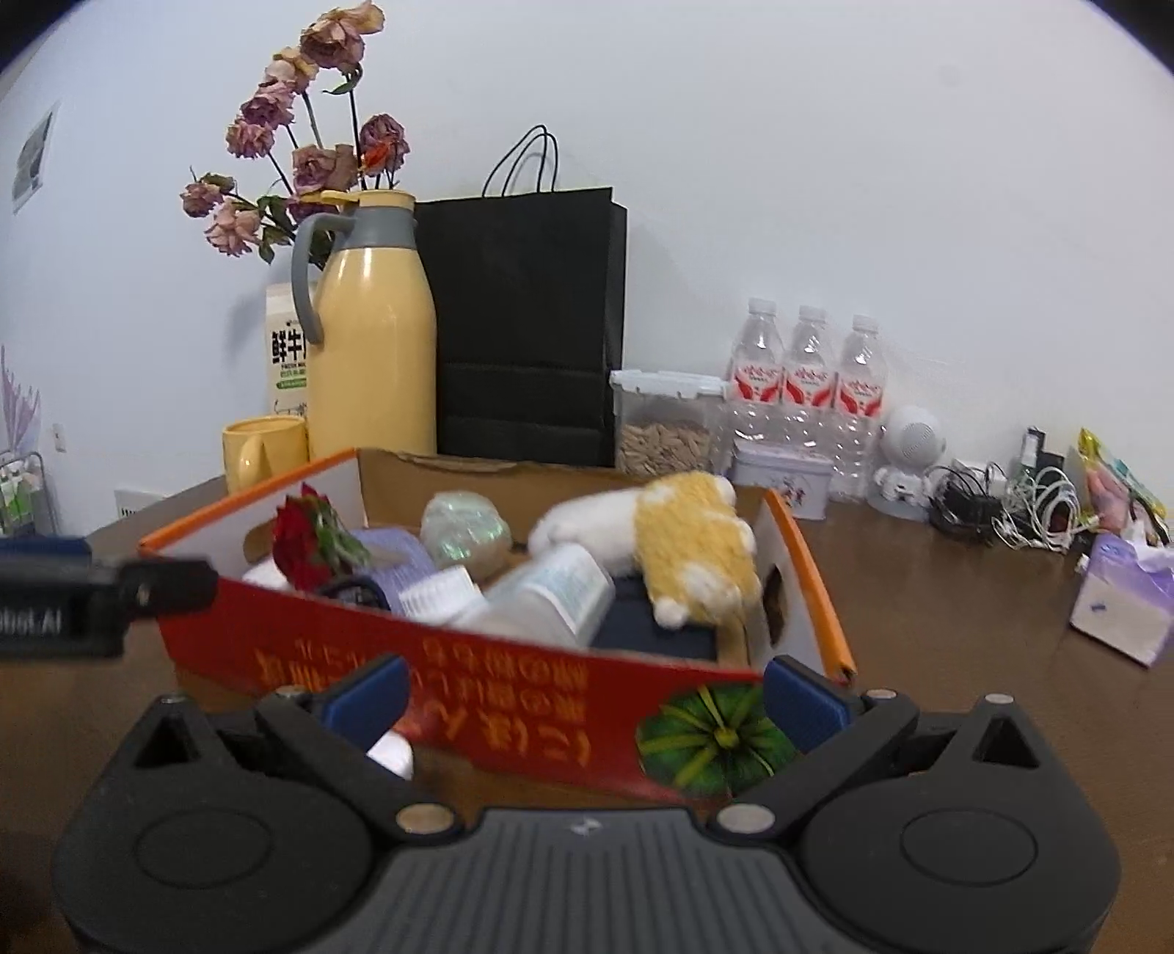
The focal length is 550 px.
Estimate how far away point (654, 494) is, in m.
0.293
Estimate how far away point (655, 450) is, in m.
0.544
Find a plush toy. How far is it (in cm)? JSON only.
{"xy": [674, 528], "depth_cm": 26.1}
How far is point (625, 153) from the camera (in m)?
0.555
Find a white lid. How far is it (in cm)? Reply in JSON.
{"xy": [637, 382], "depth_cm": 51.9}
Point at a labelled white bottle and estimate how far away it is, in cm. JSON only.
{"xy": [756, 362], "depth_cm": 57.1}
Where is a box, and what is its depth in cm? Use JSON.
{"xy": [515, 707], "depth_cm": 18.3}
